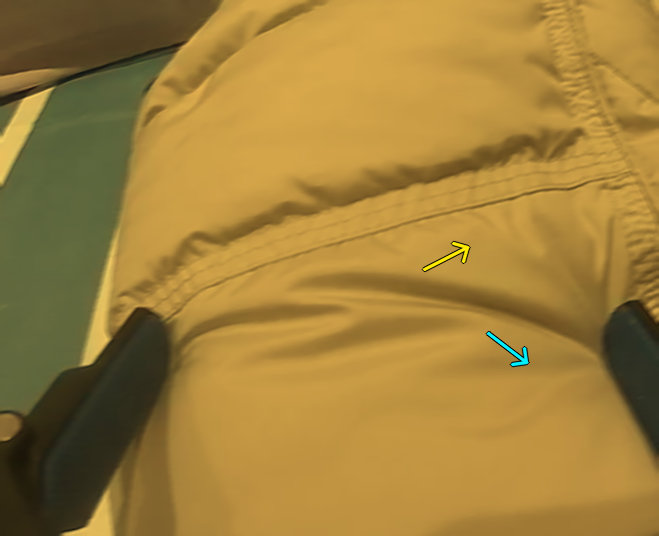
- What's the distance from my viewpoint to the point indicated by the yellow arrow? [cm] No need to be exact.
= 11
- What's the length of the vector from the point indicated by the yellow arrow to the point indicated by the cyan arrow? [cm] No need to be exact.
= 3
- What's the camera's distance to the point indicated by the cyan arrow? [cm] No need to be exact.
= 10
